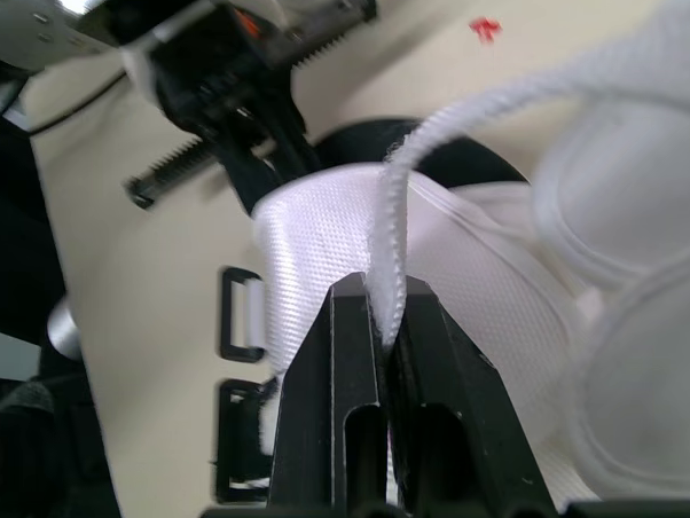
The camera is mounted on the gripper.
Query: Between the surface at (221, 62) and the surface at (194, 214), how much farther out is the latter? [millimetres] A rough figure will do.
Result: 81 millimetres
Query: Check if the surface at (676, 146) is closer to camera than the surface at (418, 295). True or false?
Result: False
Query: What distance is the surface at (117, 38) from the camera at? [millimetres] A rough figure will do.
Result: 131 millimetres
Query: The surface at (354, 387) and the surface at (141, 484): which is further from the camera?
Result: The surface at (141, 484)
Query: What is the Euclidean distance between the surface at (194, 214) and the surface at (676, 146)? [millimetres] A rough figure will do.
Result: 198 millimetres
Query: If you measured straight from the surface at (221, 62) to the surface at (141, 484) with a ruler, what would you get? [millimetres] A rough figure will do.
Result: 176 millimetres
